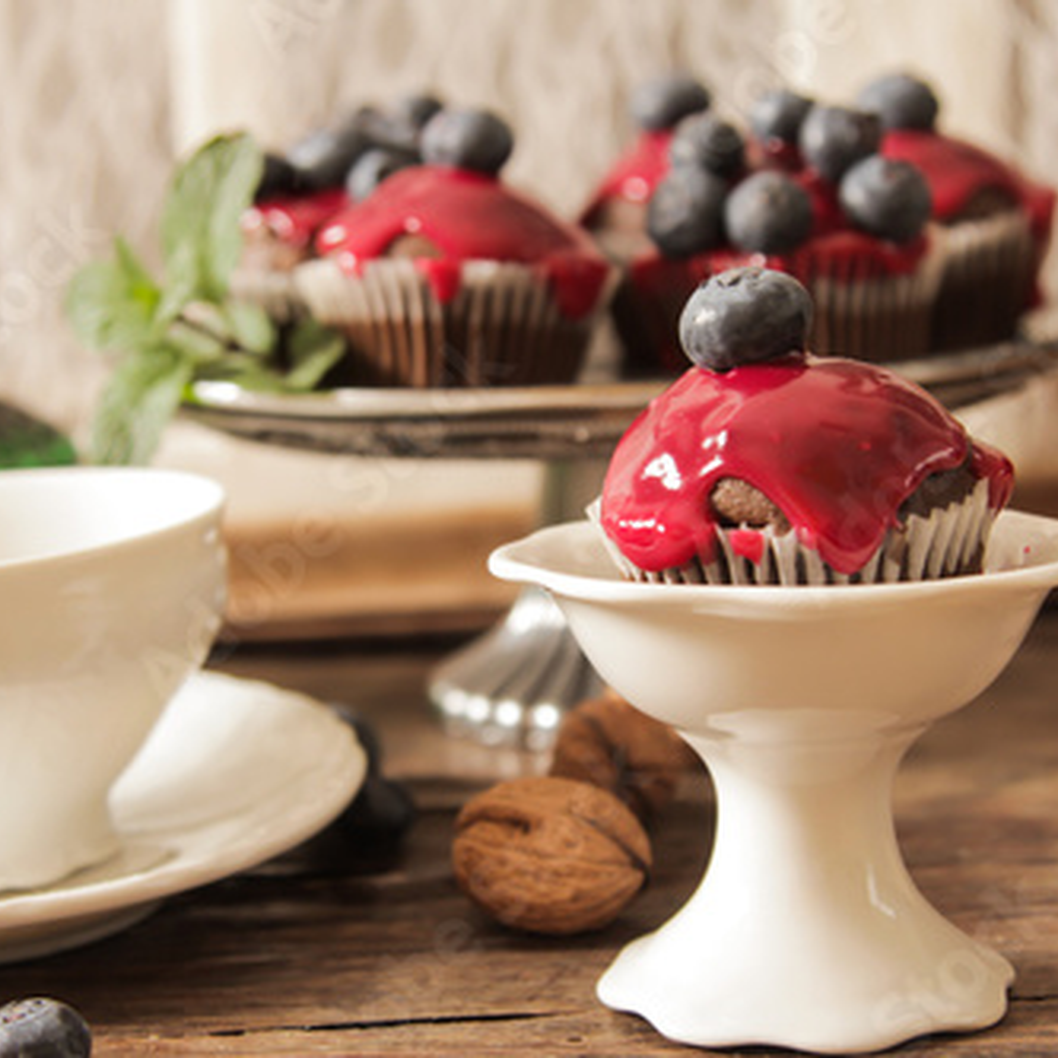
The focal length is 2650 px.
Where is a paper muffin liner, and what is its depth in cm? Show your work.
Position in the image: (808, 570)
Opposite edges: (621, 570), (989, 535)
Span in pixels = sqrt((989 - 621)^2 + (570 - 535)^2) = 370 px
Physical span ≈ 6.0 cm
Depth = focal length * physical span / span in pixels = 2650 * 6.0 / 370 = 43.0 cm
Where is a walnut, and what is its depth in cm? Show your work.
Position in the image: (551, 856)
Opposite edges: (452, 843), (646, 865)
Span in pixels = sqrt((646 - 452)^2 + (865 - 843)^2) = 195 px
Physical span ≈ 3.6 cm
Depth = focal length * physical span / span in pixels = 2650 * 3.6 / 195 = 48.9 cm
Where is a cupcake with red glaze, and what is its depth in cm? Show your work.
Position in the image: (792, 462)
Opposite edges: (630, 427), (1005, 503)
Span in pixels = sqrt((1005 - 630)^2 + (503 - 427)^2) = 383 px
Physical span ≈ 6.2 cm
Depth = focal length * physical span / span in pixels = 2650 * 6.2 / 383 = 42.9 cm
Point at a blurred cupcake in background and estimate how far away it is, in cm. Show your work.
Position in the image: (786, 230)
Opposite edges: (646, 233), (929, 227)
Span in pixels = sqrt((929 - 646)^2 + (233 - 227)^2) = 283 px
Physical span ≈ 6.3 cm
Depth = focal length * physical span / span in pixels = 2650 * 6.3 / 283 = 59.0 cm
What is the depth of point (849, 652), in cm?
42.4
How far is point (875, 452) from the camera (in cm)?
42.3
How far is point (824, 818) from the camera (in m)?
0.449
